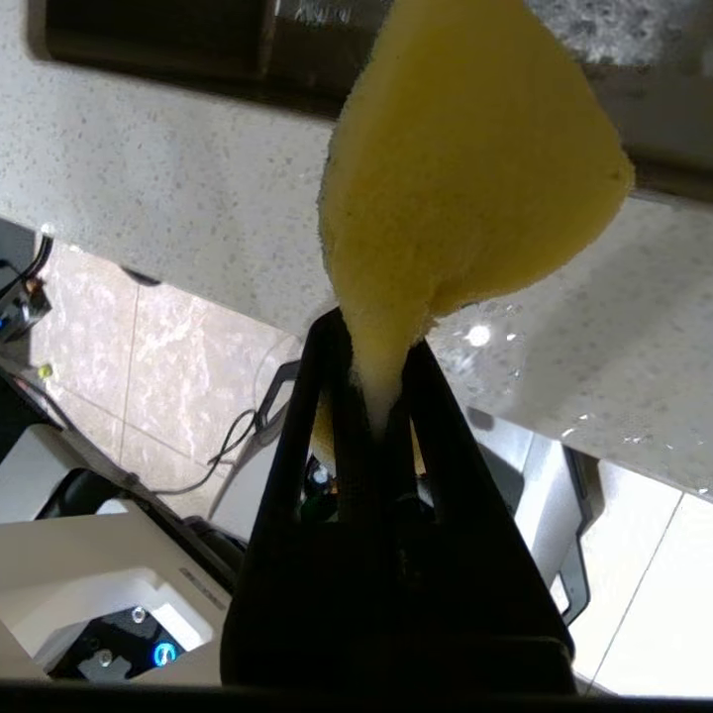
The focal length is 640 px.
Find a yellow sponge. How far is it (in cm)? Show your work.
Location: (464, 169)
Endpoints: (345, 102), (516, 291)
Apparent size = sqrt((516 - 345)^2 + (291 - 102)^2) = 255 px
Real size: about 4.2 cm
Depth = focal length * real size / apparent size = 640 * 4.2 / 255 = 10.5 cm
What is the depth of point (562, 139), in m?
0.108
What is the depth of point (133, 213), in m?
0.359
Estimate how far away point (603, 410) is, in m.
0.249
